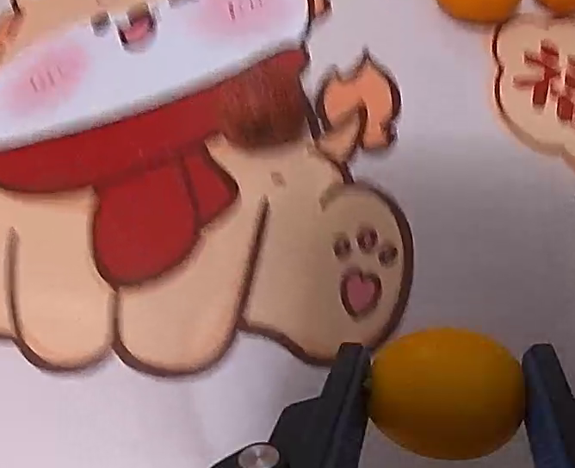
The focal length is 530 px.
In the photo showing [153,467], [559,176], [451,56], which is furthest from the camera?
[451,56]

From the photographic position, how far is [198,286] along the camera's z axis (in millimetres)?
177

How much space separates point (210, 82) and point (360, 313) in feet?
0.357

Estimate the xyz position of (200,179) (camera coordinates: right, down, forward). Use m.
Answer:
(-0.032, -0.019, 0.191)

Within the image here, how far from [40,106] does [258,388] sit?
0.489ft

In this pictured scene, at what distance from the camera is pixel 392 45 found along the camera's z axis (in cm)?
21.1

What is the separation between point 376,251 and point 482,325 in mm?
44

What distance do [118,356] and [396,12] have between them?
17.9cm

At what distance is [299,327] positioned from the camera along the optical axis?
0.556 ft

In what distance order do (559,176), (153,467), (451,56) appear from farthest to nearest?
(451,56), (559,176), (153,467)

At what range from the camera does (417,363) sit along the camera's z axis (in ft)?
0.347

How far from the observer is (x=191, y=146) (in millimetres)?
197

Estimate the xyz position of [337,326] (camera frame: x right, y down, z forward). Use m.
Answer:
(0.016, 0.030, 0.169)

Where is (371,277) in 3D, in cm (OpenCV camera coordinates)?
(2.8, 1.5, 17.4)

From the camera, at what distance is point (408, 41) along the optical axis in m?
0.211

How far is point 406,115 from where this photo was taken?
0.647 feet

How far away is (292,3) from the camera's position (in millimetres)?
222

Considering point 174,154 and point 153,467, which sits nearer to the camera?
point 153,467

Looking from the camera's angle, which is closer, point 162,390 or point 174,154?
point 162,390

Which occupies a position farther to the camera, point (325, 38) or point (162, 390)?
point (325, 38)

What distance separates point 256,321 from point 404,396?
7.5cm

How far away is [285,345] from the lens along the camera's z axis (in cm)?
16.8
